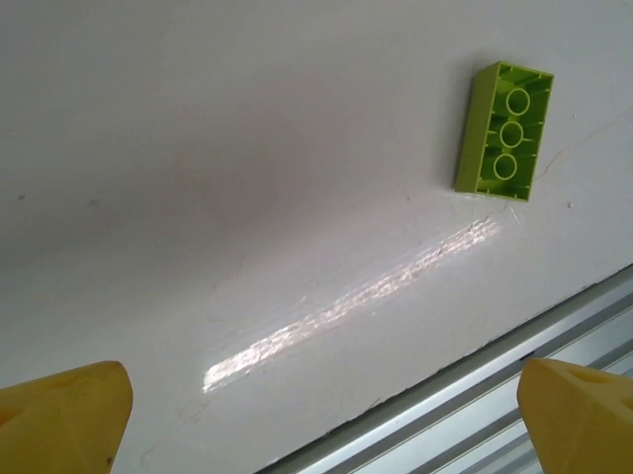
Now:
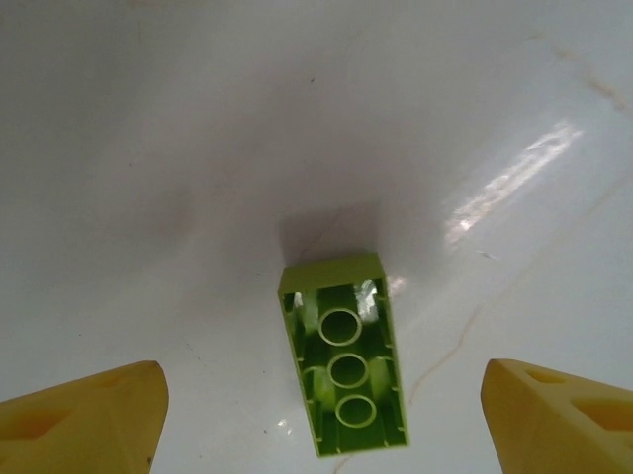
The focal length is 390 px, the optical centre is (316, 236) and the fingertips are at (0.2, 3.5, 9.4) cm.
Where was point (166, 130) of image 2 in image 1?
out of view
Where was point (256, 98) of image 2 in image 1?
out of view
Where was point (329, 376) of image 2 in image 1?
[500, 134]
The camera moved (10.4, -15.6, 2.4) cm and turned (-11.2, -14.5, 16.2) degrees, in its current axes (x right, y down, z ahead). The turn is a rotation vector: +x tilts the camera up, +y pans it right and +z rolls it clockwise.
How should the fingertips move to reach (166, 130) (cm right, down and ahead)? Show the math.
In image 1: out of view, so can't triangulate
Depth ≈ 12.1 cm
Right of the camera = (x - centre x) · depth / focal length = (166 - 316) · 12.1 / 390 = -4.7 cm
Down from the camera = (y - centre y) · depth / focal length = (130 - 236) · 12.1 / 390 = -3.3 cm
Offset = (right, down, depth) - fingertips = (-4.7, -3.3, 12.1) - (0.2, 3.5, 9.4) = (-4.9, -6.8, 2.7) cm
Between the fingers? no
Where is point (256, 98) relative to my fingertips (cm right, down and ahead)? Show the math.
In image 1: out of view, so can't triangulate
Depth ≈ 11.8 cm
Right of the camera = (x - centre x) · depth / focal length = (256 - 316) · 11.8 / 390 = -1.8 cm
Down from the camera = (y - centre y) · depth / focal length = (98 - 236) · 11.8 / 390 = -4.2 cm
Offset = (right, down, depth) - fingertips = (-1.8, -4.2, 11.8) - (0.2, 3.5, 9.4) = (-2.0, -7.7, 2.4) cm
Between the fingers? no
